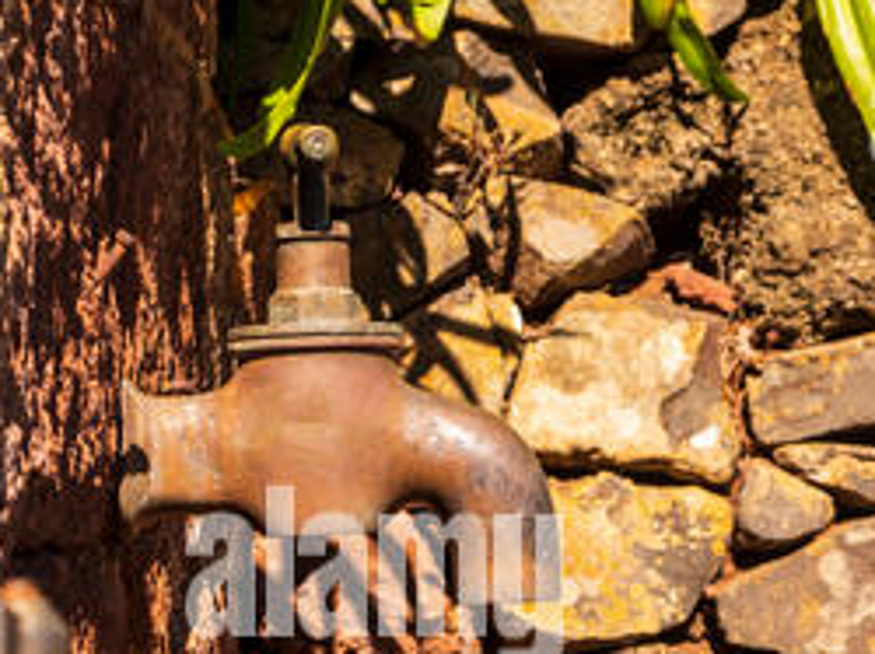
Prompt: Estimate the depth separation of point (589, 414) relative to point (124, 487). In cm, please. A rough figure will do.
Response: Approximately 23 centimeters.

Prompt: The pipe at (334, 421) to point (124, 487), how far? In cm, please. A rough figure will do.
Response: Approximately 7 centimeters.

Prompt: Would the pipe at (334, 421) be more than 30 centimeters from the camera in this shot?
Response: Yes.

Prompt: Where along the depth axis is point (796, 459), counting from the camera? In cm, please. A rough figure will do.
Response: Approximately 89 centimeters.

Prompt: For the log: distance between point (589, 414) and point (796, 459)? In cm, please. A rough figure will do.
Response: Approximately 8 centimeters.

Prompt: In this picture, how far from the camera is point (348, 463)? In cm, please. A rough figure will do.
Response: Approximately 64 centimeters.

